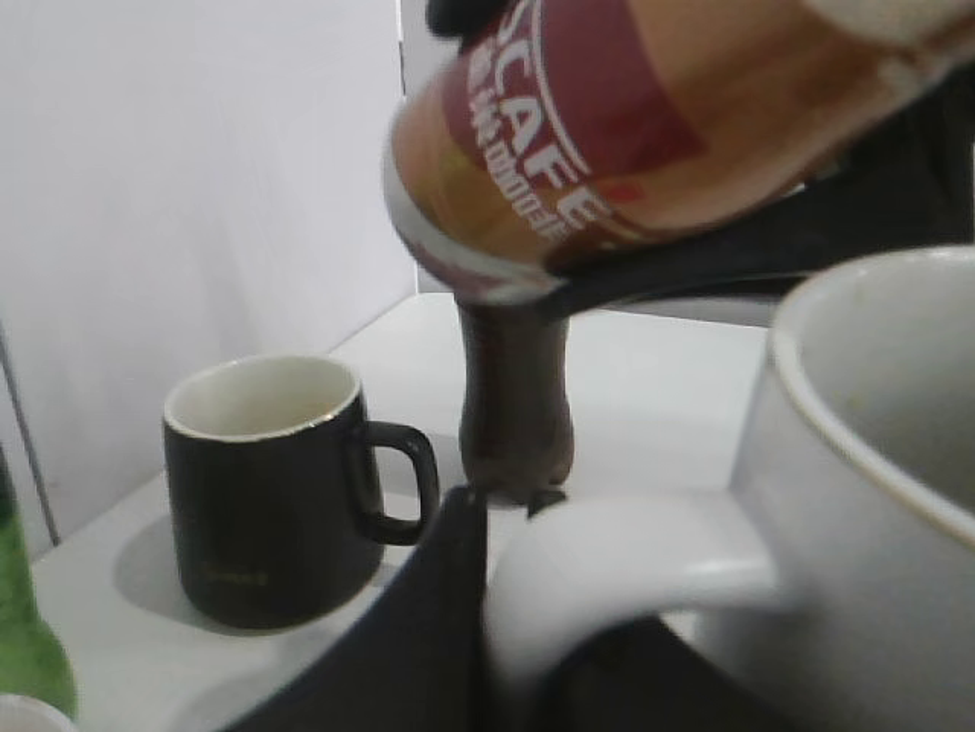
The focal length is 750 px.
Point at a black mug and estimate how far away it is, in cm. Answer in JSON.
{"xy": [276, 488], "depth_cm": 29.1}
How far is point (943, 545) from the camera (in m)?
0.062
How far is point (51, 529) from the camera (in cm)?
35.7
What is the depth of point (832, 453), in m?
0.071
